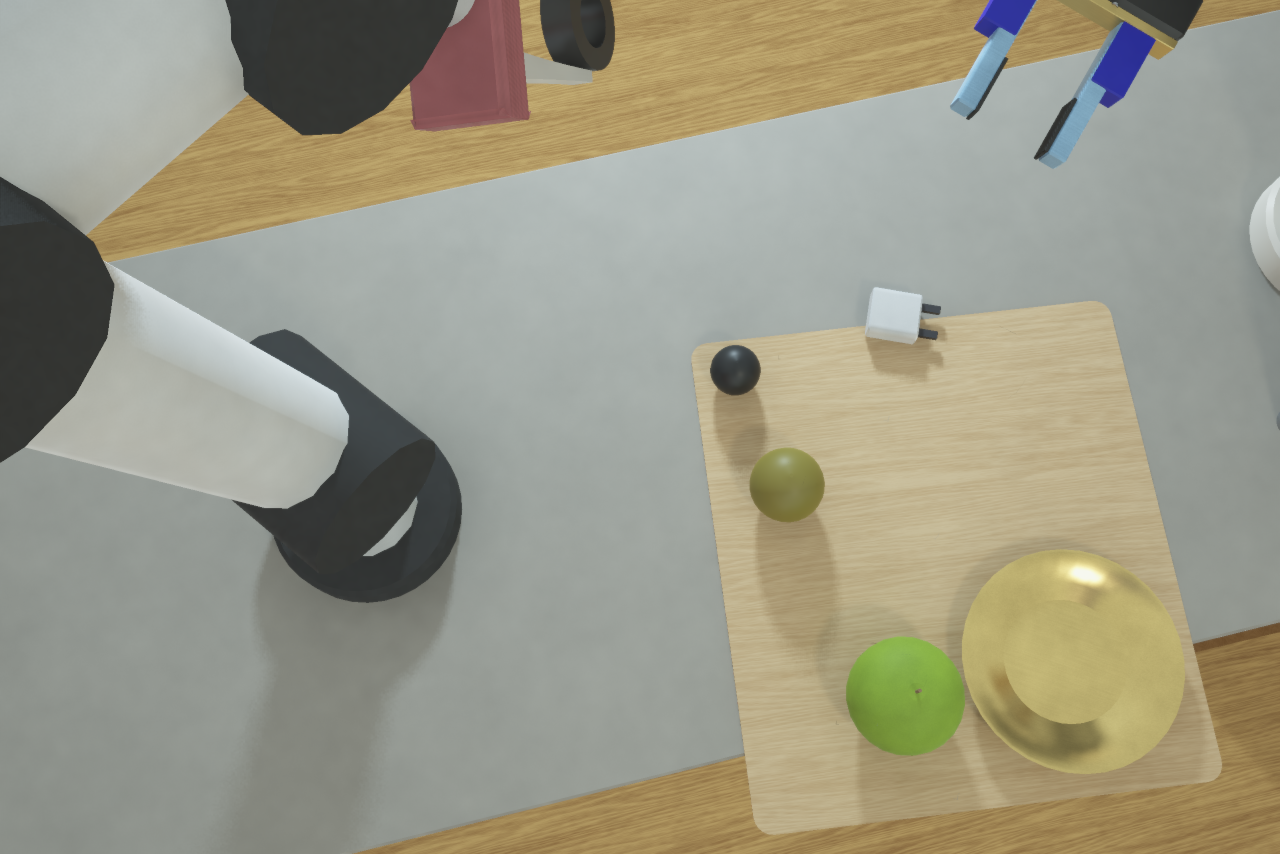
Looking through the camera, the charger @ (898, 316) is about 947 mm away.
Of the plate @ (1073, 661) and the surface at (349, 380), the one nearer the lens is the surface at (349, 380).
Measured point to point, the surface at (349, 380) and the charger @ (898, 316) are 443 mm apart.
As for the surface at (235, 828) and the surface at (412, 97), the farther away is the surface at (235, 828).
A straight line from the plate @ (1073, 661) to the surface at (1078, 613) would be 36 mm long.
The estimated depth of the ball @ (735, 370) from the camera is 914 mm.
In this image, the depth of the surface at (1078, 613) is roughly 894 mm.
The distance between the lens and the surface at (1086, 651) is 885 mm.
